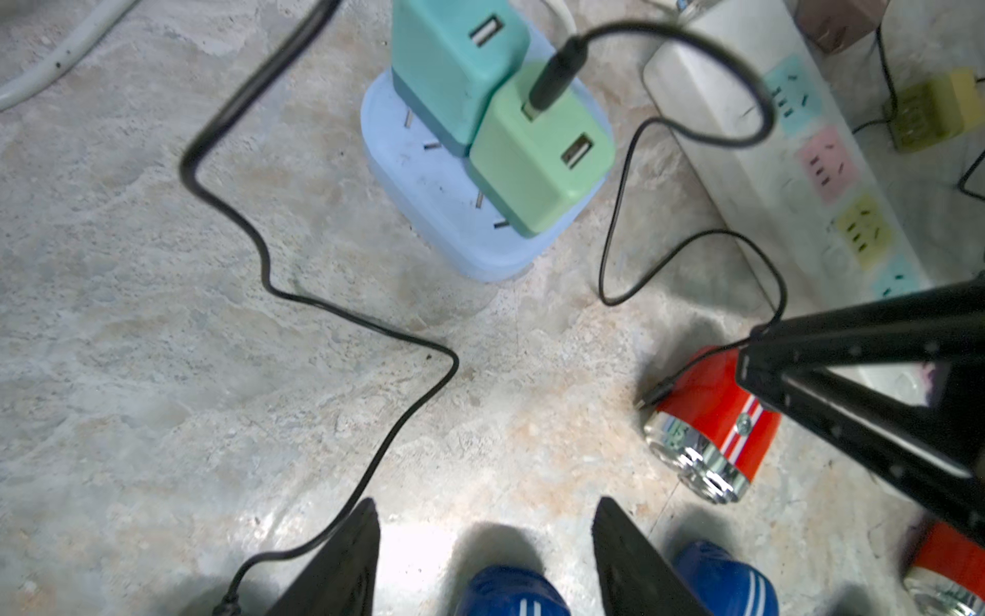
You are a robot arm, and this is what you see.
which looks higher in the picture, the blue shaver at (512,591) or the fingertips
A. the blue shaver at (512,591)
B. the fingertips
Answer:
B
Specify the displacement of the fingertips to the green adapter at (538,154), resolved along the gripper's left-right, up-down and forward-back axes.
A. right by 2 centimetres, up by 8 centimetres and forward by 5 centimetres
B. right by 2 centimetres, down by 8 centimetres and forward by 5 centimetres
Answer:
A
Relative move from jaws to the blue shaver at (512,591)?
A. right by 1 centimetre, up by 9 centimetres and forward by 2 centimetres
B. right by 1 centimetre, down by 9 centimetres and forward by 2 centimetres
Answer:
B
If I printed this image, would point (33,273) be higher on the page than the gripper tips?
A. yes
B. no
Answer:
A
